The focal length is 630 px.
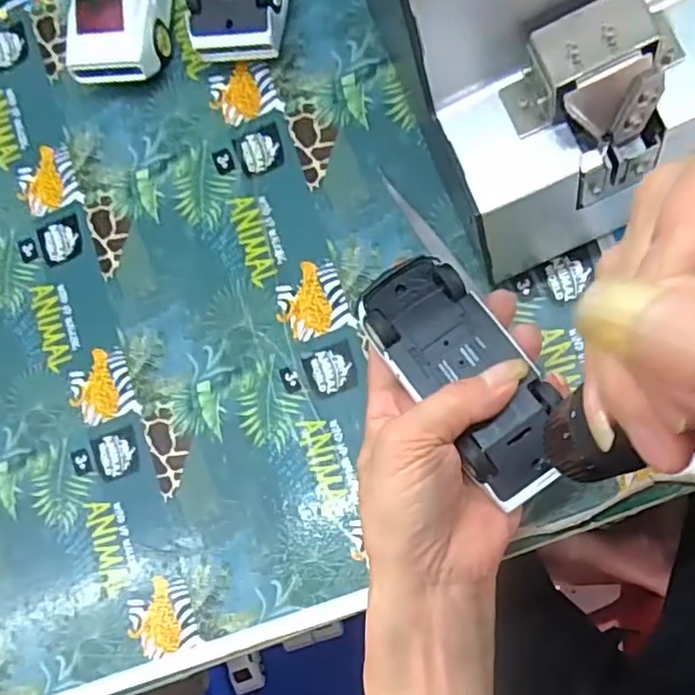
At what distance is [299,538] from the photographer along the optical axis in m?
0.347

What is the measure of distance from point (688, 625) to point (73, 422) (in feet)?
1.408

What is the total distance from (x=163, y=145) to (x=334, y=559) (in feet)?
0.917

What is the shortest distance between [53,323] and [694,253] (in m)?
0.408

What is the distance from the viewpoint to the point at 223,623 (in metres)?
0.345

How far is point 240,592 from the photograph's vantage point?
0.347 metres

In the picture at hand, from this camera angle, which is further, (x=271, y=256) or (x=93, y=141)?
(x=93, y=141)

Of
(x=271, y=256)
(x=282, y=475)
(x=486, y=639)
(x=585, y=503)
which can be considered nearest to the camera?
(x=486, y=639)

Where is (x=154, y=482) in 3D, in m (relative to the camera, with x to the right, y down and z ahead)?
(-0.113, 0.084, 0.382)

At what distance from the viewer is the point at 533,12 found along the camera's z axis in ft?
0.895

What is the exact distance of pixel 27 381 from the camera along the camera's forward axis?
1.405 feet

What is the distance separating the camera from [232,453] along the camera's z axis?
0.374 m

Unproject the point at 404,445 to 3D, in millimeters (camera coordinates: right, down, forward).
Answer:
(24, 42, 259)

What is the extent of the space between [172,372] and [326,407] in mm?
99

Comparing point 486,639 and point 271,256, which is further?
point 271,256

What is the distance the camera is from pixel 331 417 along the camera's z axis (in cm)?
36.3

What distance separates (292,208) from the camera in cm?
40.8

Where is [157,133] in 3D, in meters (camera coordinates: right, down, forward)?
(-0.115, -0.126, 0.450)

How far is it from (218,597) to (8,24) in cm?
40.7

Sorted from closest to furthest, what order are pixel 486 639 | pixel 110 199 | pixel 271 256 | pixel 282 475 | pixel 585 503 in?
pixel 486 639
pixel 585 503
pixel 282 475
pixel 271 256
pixel 110 199

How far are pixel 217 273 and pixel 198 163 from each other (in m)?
0.072

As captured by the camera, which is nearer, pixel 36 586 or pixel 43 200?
pixel 36 586

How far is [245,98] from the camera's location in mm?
437
